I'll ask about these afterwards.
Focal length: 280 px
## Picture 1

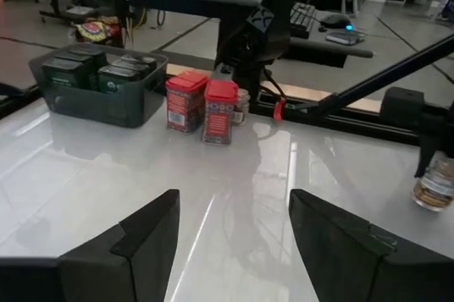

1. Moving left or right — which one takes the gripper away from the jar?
left
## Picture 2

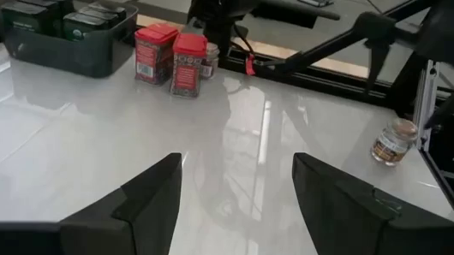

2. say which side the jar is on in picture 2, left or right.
right
